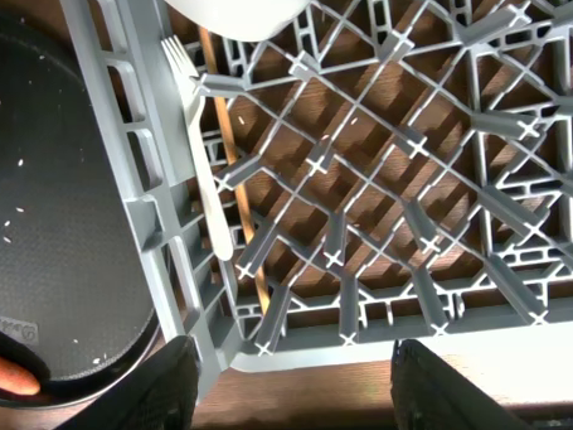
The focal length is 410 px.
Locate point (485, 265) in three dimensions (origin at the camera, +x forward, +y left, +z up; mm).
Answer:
(291, -144, -36)

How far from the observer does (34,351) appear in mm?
401

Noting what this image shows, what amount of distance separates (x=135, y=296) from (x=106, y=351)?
0.069 meters

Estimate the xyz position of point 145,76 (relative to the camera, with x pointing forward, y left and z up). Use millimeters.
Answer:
(256, 88, 87)

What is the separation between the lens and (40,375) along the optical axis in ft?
1.339

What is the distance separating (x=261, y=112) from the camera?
0.303m

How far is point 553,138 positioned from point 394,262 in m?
0.140

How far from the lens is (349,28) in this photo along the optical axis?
10.36 inches

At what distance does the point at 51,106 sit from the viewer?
1.060ft

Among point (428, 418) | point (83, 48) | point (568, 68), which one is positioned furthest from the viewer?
point (568, 68)

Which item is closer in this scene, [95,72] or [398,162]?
[95,72]

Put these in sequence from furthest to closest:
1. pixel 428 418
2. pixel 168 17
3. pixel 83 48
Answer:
pixel 168 17 > pixel 83 48 > pixel 428 418

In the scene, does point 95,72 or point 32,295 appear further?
point 32,295

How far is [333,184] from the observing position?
311 millimetres

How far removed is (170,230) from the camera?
26.3 cm

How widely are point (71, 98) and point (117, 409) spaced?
0.317 meters

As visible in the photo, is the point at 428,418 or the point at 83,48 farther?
the point at 83,48

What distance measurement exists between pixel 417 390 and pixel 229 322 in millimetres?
267

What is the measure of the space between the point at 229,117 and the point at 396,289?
0.594ft

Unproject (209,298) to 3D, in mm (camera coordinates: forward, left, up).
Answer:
(308, 57, -62)

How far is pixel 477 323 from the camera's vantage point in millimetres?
303

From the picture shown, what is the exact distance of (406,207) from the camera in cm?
28.2

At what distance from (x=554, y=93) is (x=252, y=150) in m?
0.207
